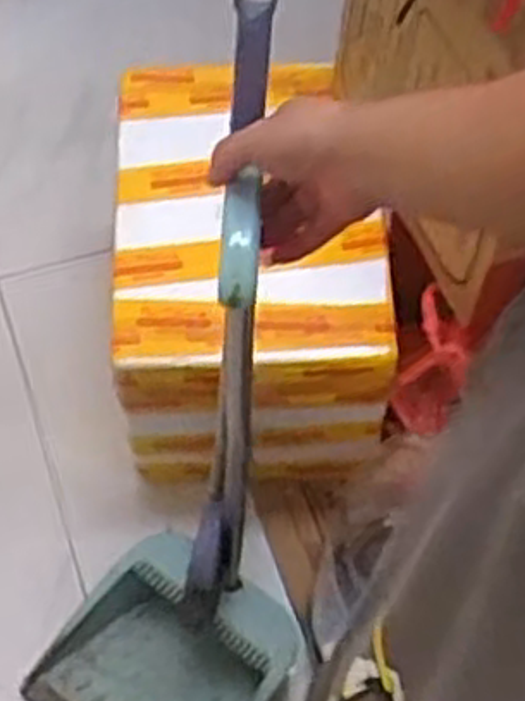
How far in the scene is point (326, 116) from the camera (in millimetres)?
659

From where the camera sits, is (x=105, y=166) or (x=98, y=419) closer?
(x=98, y=419)

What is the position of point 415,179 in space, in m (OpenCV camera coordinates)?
(0.084, -0.094, 0.656)

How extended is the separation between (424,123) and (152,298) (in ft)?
2.293

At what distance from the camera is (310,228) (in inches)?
29.44

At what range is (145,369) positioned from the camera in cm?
127.4

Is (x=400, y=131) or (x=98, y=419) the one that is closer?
(x=400, y=131)

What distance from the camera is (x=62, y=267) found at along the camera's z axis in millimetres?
1690

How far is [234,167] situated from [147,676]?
832 mm

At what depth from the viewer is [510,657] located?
0.303 m

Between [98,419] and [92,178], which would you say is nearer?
[98,419]

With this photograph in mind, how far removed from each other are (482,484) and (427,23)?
855 mm

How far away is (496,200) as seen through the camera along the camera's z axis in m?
0.652

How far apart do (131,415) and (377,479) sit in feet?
1.130

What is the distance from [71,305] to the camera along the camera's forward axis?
1.644 metres

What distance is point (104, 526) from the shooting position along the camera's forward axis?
1494 mm

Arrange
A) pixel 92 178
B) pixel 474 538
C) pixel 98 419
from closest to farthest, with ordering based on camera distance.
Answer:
pixel 474 538
pixel 98 419
pixel 92 178

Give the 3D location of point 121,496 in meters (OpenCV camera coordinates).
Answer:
(-0.184, 0.191, 1.509)

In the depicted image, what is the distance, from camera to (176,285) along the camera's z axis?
1.306 m

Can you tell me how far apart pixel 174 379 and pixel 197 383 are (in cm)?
2.6

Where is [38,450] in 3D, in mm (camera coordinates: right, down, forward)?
(-292, 130, 1510)

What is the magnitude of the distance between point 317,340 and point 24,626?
0.562m

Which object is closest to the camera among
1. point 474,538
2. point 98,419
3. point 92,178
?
point 474,538
